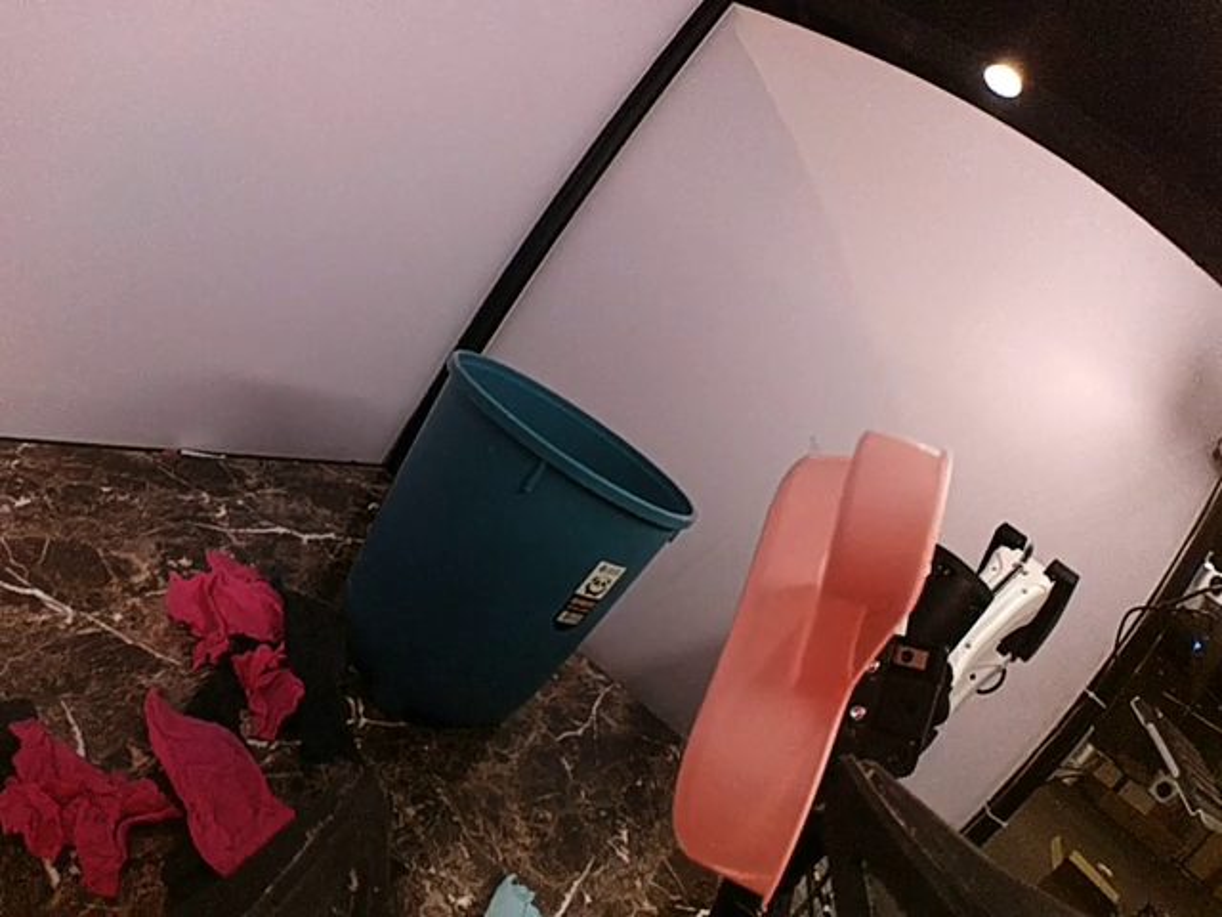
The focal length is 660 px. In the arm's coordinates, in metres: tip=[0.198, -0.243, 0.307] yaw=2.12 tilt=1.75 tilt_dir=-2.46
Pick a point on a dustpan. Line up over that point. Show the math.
Dustpan: pixel (821, 652)
Going straight down, the gripper lands: below the picture
Error right in the picture ≈ 0.040 m
Error up in the picture ≈ 0.048 m
Picture right, in the arm's axes = (cos(yaw), sin(yaw)) = (cos(2.12), sin(2.12)) = (-0.522, 0.853)
Picture up, in the arm's axes = (-sin(yaw), cos(yaw)) = (-0.853, -0.522)
Move = error right · picture right + error up · picture up = 0.040 · (-0.522, 0.853) + 0.048 · (-0.853, -0.522) = (-0.062, 0.009) m
New position = tip + move = (0.198, -0.243) + (-0.062, 0.009) = (0.136, -0.234) m
Distance to move = √((-0.062)² + 0.009²) = 0.063 m
Lined up before the move (within 0.02 m)? 0.063 ≥ 0.02, so no
